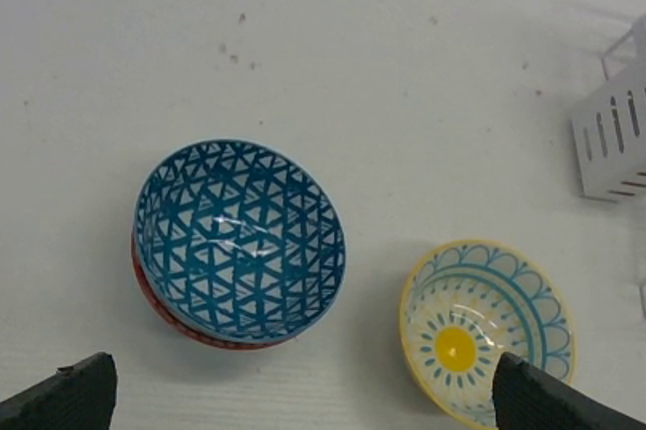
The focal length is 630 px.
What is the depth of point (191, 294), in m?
0.355
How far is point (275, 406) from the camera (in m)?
0.382
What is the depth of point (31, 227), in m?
0.368
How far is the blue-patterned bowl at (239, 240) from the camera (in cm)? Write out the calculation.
True size ≈ 11.8 cm
Edge pixels: (131, 244), (346, 244)
Size in pixels = 346 - 131 = 215 px
Distance from the camera = focal length × true size / size in pixels = 630 × 11.8 / 215 = 34.6 cm
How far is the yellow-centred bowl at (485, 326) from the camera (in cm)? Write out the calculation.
True size ≈ 10.8 cm
Edge pixels: (413, 375), (548, 281)
Size in pixels = √((548 - 413)² + (375 - 281)²) = 165 px
Distance from the camera = focal length × true size / size in pixels = 630 × 10.8 / 165 = 41.2 cm
